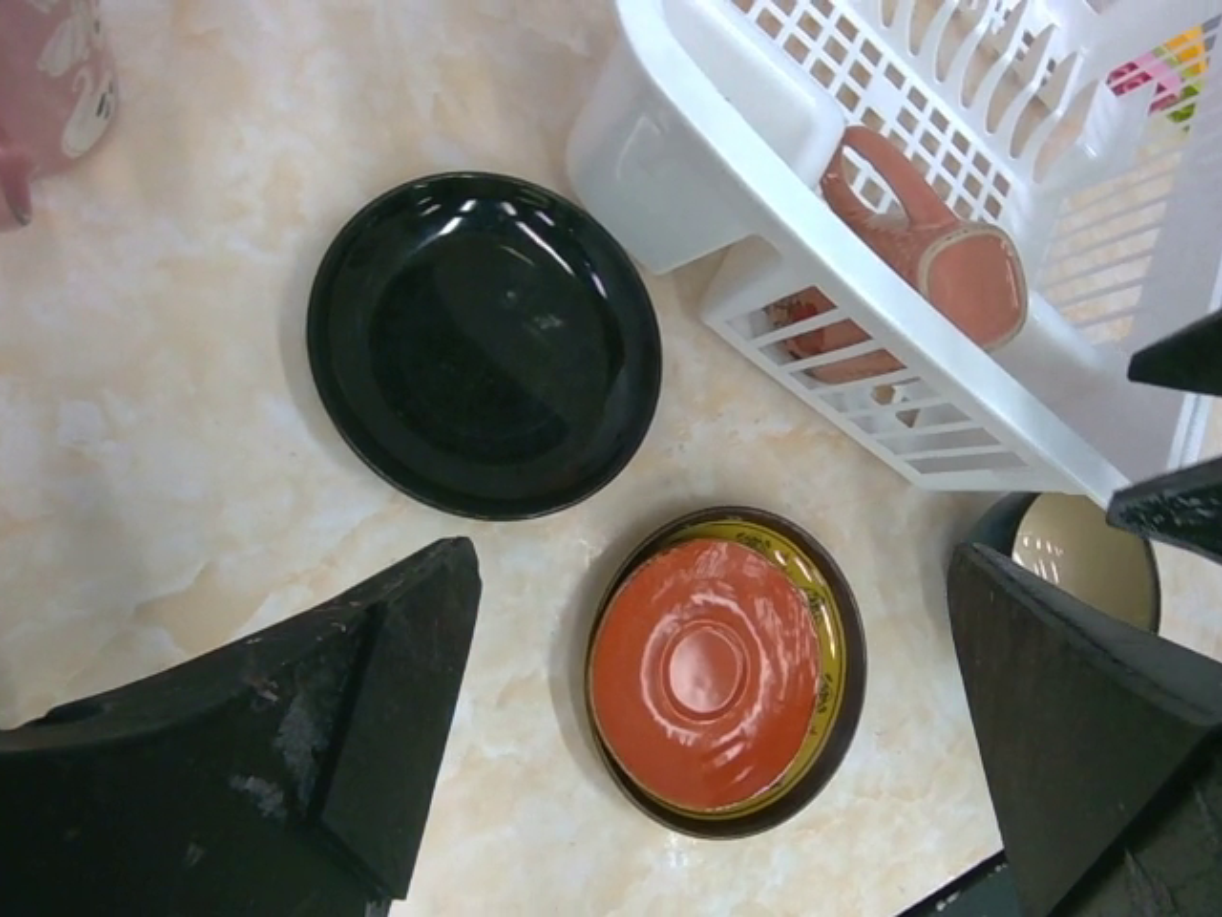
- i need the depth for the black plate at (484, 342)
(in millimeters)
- 355 mm
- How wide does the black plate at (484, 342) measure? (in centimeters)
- 14.7 cm
